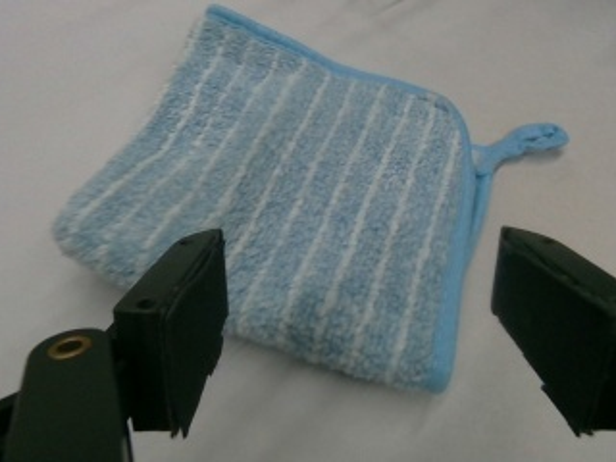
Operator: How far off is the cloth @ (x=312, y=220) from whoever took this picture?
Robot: 0.166 m.
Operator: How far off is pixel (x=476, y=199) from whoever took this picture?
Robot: 0.192 m.
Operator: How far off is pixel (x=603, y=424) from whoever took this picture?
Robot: 0.070 m.
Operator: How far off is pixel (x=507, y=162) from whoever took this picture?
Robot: 0.214 m.
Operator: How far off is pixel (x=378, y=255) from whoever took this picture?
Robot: 0.157 m.
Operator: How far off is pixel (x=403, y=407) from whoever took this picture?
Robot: 0.150 m.
